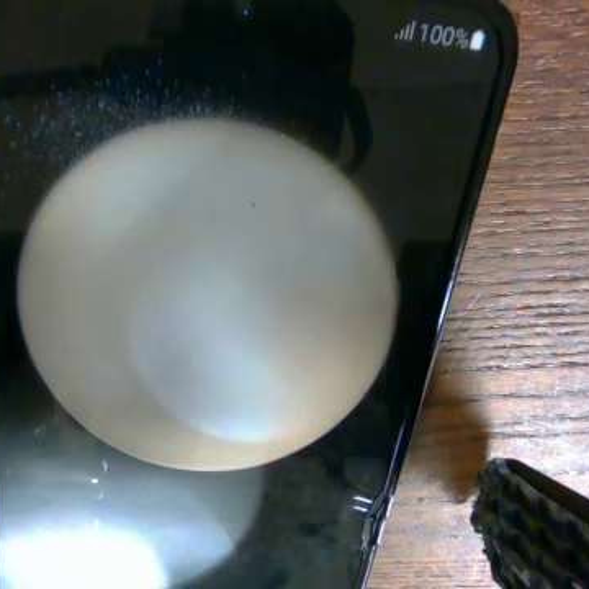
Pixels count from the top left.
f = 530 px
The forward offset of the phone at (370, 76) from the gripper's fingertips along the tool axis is 1.0 cm.
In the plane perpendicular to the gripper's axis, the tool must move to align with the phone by 1.9 cm to the right and 6.7 cm up.
